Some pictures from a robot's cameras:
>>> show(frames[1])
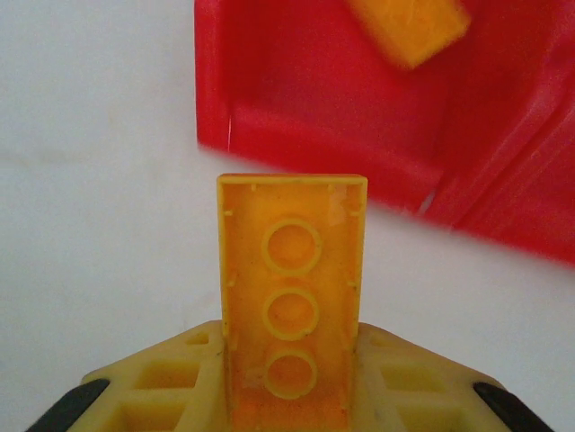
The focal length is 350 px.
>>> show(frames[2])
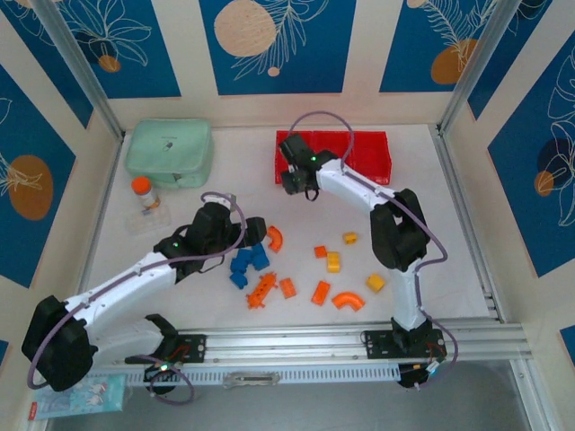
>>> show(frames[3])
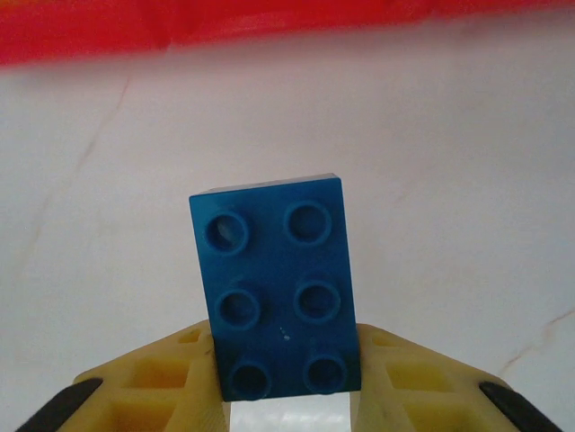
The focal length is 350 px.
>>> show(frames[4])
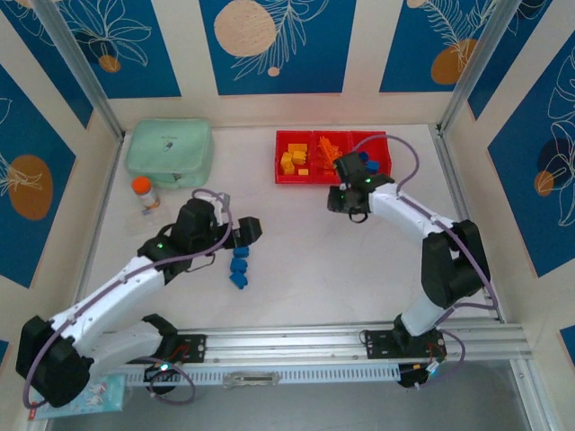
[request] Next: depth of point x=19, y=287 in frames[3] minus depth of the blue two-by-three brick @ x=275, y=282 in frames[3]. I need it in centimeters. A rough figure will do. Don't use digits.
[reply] Fifteen centimetres.
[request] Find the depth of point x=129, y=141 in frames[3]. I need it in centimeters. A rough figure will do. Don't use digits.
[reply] Twenty centimetres.
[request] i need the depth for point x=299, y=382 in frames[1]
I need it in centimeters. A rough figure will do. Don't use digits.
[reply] Nine centimetres.
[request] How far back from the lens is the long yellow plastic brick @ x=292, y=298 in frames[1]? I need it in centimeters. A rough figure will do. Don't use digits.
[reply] Eight centimetres.
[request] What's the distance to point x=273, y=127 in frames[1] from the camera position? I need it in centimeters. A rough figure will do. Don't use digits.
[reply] Fourteen centimetres.
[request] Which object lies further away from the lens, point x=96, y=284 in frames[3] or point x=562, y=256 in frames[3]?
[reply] Point x=96, y=284 in frames[3].
